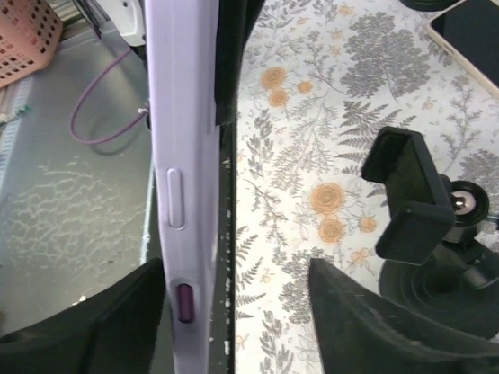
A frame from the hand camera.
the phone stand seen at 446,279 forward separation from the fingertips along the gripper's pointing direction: 0.10 m
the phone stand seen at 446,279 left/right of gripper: right
